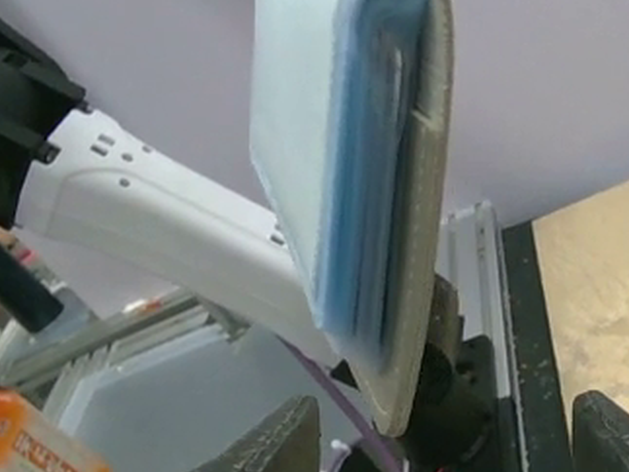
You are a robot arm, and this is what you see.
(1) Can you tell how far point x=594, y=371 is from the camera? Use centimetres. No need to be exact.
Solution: 52 centimetres from the camera.
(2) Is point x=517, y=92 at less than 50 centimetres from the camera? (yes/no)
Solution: no
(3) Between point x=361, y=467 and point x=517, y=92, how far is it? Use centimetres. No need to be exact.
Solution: 36 centimetres or so.
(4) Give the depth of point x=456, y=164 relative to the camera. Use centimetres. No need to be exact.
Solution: Roughly 74 centimetres from the viewpoint.
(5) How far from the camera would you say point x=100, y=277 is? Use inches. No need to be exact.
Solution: Approximately 44 inches.
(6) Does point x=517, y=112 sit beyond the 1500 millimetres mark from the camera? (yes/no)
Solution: no
